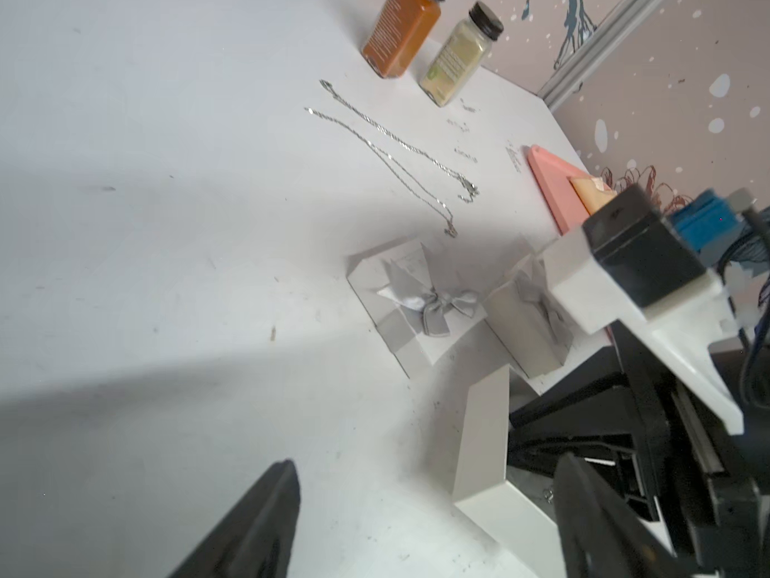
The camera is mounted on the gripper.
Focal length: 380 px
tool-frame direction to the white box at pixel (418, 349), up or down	down
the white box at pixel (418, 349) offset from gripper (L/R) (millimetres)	left: 4
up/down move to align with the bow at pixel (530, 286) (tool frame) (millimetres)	down: 65
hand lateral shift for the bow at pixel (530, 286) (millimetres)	right: 85
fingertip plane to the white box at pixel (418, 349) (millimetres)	120
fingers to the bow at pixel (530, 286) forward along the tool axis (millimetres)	202
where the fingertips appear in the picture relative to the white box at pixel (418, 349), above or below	below
